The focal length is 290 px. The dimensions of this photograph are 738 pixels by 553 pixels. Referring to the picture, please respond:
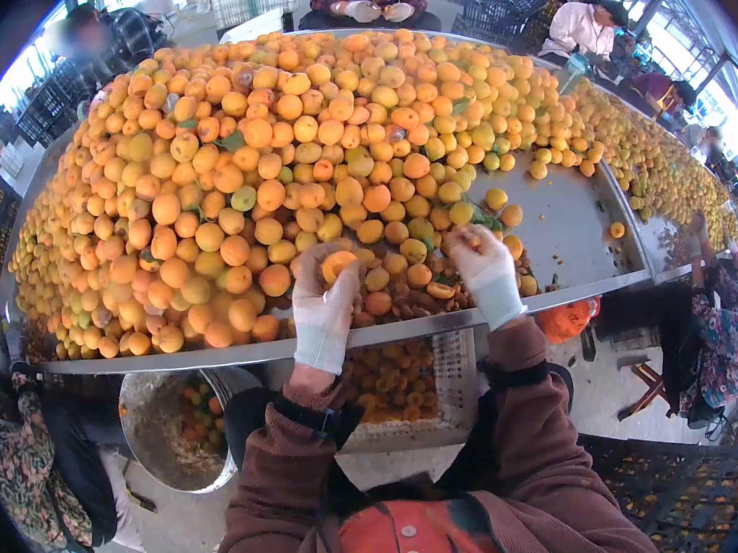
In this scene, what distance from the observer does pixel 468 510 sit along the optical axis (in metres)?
0.209

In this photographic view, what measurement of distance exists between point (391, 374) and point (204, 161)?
0.680 metres

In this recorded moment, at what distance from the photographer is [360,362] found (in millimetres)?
783

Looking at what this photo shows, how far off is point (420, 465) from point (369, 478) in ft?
0.521

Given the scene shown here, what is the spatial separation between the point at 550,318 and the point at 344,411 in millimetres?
763

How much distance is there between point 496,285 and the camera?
293 mm

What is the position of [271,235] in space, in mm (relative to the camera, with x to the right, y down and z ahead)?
(-148, -64, 413)

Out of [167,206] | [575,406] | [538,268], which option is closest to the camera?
[167,206]

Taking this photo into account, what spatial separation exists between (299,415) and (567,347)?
0.989 meters

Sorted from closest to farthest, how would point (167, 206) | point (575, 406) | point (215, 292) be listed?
point (167, 206)
point (215, 292)
point (575, 406)

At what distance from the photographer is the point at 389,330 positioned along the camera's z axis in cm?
41.9

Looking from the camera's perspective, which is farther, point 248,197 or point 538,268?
point 538,268

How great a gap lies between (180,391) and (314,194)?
65.8cm

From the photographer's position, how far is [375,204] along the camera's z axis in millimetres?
453

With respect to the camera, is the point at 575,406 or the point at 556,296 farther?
the point at 575,406

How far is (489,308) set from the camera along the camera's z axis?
299 millimetres

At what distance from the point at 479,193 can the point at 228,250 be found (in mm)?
528

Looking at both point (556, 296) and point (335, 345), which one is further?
point (556, 296)

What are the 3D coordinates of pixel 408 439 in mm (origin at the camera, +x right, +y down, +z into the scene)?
(83, 352, 536)

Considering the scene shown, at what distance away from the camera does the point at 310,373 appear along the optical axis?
0.910 feet

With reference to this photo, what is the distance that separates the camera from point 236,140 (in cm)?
37.2

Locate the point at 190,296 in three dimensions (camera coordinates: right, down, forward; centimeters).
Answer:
(-26.3, 2.6, 36.0)

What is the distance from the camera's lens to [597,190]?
595 mm
